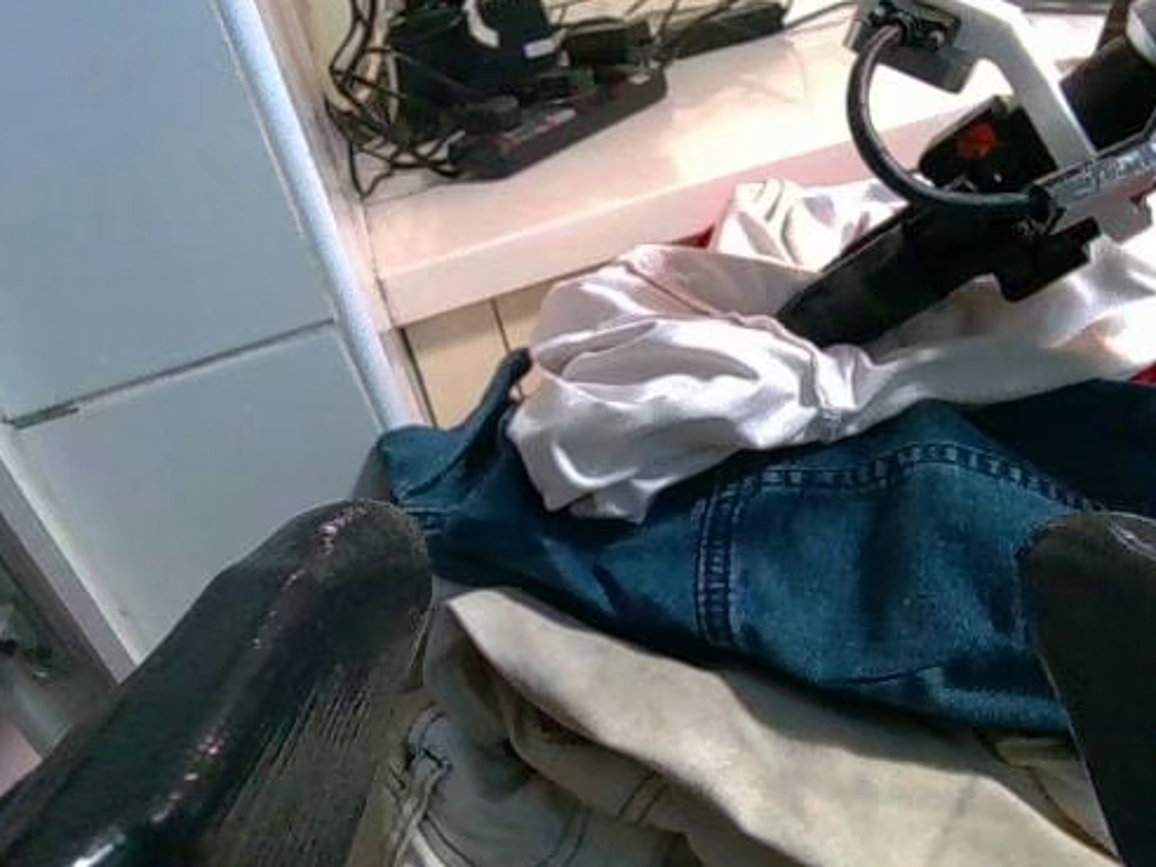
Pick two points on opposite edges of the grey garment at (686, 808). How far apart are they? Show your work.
True size ≈ 20.7 cm
Opposite edges: (386, 808), (1060, 808)
Apparent size = 1060 − 386 = 674 px
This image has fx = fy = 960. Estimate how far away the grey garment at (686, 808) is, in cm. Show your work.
Distance from the camera = focal length × true size / apparent size = 960 × 20.7 / 674 = 29.5 cm
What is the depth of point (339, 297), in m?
0.353
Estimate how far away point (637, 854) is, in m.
0.302
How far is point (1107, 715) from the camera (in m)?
0.086
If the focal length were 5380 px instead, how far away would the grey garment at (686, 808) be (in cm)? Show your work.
Distance from the camera = focal length × true size / apparent size = 5380 × 20.7 / 674 = 165.2 cm
